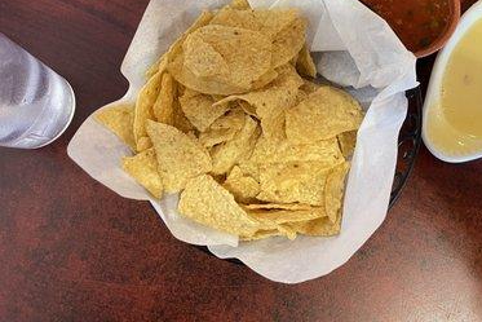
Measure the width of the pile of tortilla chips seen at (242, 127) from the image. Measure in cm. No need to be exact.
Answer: 18
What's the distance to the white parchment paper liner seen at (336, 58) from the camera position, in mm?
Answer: 771
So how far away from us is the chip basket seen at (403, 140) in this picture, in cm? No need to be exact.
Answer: 75
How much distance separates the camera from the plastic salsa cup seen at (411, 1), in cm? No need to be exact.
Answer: 81
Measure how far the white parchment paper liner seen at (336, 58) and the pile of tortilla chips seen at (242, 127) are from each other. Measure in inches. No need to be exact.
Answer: 4
